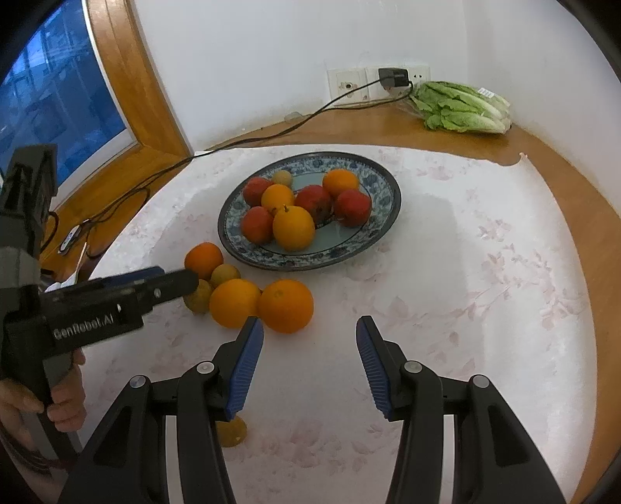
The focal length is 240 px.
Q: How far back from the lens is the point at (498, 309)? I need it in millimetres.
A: Roughly 132 mm from the viewpoint.
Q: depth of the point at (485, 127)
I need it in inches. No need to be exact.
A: Maybe 11 in.
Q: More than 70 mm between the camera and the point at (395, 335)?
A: yes
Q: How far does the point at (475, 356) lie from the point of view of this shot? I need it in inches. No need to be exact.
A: Depth: 5 in.
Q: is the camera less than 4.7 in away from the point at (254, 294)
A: no
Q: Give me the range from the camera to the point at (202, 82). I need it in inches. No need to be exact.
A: The camera is 13 in from the point at (202, 82).
